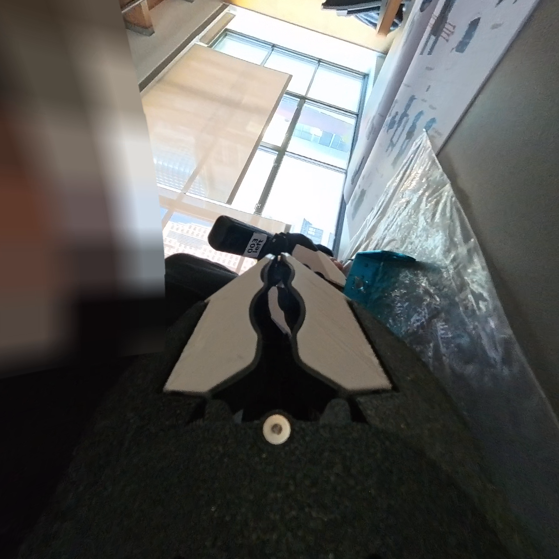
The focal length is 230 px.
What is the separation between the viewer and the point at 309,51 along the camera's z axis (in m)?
3.870

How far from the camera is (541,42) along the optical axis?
0.115 m

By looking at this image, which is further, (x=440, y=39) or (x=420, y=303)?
(x=440, y=39)

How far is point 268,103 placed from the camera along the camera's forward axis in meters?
2.809

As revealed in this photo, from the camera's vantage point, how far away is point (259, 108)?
273.9 cm

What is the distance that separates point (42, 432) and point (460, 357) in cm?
32.6

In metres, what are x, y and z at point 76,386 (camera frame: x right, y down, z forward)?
(-0.203, 0.107, 0.234)

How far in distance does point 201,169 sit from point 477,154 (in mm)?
2486

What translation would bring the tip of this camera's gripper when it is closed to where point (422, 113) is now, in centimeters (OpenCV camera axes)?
(13.9, -14.6, 7.6)

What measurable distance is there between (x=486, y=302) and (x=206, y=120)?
10.114 feet

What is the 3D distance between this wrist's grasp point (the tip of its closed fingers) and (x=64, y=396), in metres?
0.255

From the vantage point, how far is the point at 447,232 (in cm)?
13.9

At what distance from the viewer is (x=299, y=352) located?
7.4 cm

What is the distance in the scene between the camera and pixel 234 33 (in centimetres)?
380.7

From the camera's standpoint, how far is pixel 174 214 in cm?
212.6

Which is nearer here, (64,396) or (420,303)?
(420,303)

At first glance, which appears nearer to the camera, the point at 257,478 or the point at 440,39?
the point at 257,478

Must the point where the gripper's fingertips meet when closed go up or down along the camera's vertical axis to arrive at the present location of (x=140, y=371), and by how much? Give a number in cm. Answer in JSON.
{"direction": "down", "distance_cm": 4.2}

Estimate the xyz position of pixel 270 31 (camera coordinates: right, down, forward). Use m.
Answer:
(-0.152, -3.978, 3.759)

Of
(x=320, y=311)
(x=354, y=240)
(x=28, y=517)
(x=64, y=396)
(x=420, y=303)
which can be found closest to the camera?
(x=320, y=311)

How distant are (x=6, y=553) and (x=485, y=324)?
34.8cm

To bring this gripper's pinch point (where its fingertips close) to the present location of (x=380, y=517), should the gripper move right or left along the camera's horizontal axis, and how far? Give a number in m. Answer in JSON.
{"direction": "right", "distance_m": 0.018}

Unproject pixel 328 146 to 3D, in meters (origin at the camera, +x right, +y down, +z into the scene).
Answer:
(0.643, -1.753, 3.093)

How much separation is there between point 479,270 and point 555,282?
0.032 metres

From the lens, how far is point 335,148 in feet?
10.173

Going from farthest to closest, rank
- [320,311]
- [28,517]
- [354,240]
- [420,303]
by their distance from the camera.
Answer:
[354,240] > [28,517] > [420,303] > [320,311]

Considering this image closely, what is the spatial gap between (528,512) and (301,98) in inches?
168.46
